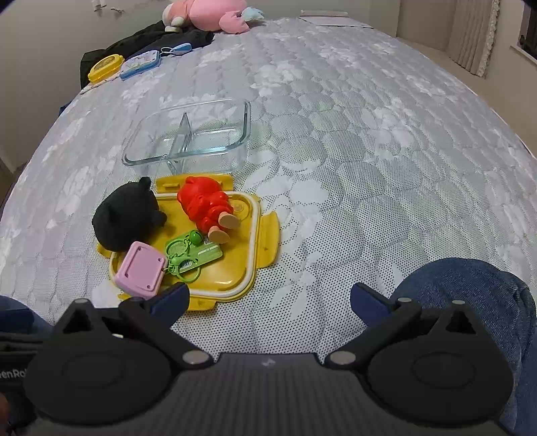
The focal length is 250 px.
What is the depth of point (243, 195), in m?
0.313
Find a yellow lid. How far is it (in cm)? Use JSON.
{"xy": [109, 65], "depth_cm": 66.8}
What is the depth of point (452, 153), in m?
0.345
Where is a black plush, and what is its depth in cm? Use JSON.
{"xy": [129, 214], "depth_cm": 24.4}
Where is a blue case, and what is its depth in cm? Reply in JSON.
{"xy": [150, 59], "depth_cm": 65.0}
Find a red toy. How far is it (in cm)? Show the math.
Position in the image: (202, 199)
Edges: (191, 220), (227, 195)
Apparent size = √((227 - 191)² + (220 - 195)²) = 44 px
True size ≈ 4.5 cm
Depth = focal length × true size / apparent size = 250 × 4.5 / 44 = 25.6 cm
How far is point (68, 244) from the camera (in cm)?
29.9
